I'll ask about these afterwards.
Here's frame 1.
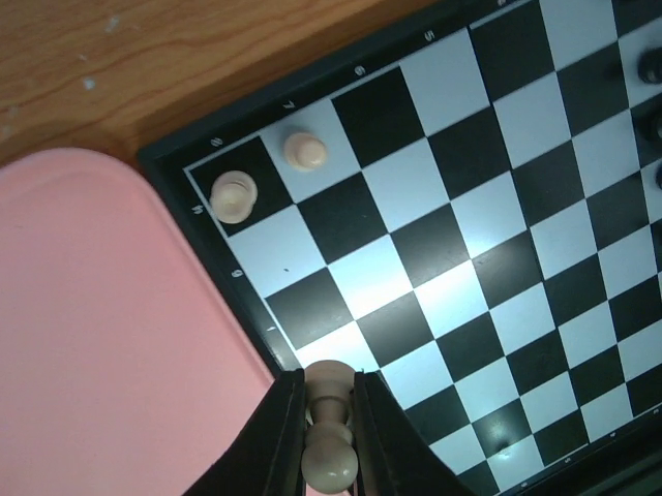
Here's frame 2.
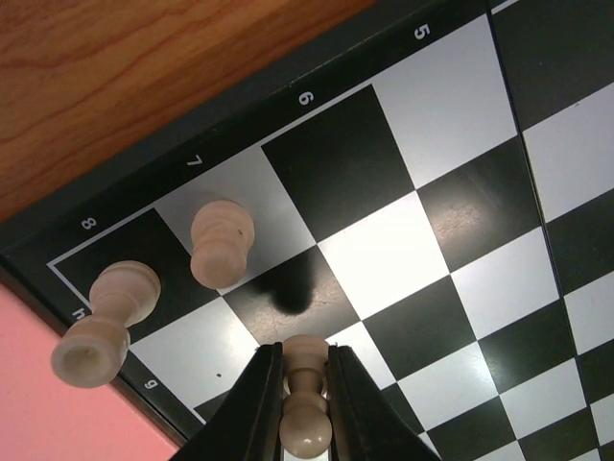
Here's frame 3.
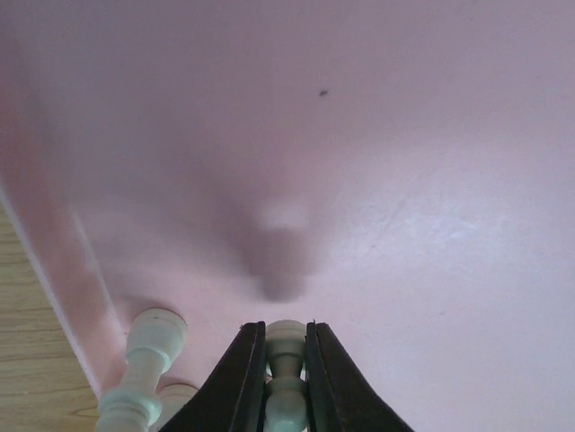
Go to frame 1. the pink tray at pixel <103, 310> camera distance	18.3 centimetres
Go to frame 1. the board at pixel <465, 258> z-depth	19.5 centimetres
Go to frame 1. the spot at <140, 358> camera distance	19.3 centimetres
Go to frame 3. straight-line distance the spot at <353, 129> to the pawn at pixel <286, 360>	6.2 centimetres
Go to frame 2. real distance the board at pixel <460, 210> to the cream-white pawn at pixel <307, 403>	6.9 centimetres
